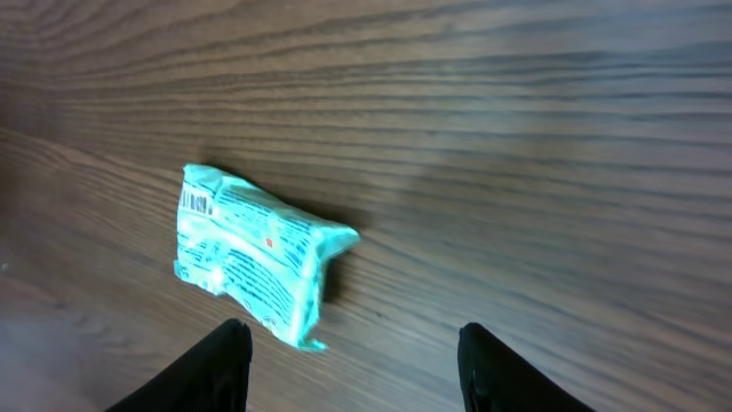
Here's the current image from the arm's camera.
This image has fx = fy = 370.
<question>Work out how far left or right the white barcode sticker near (197, 200) is from the claw. Round it.</question>
<answer>left 0.09 meters</answer>
<question>need to line the fingers up with the teal packet, which way, left or right?</question>
<answer>left</answer>
<question>After going 0.065 meters forward, am I still short of the teal packet?</question>
<answer>yes</answer>
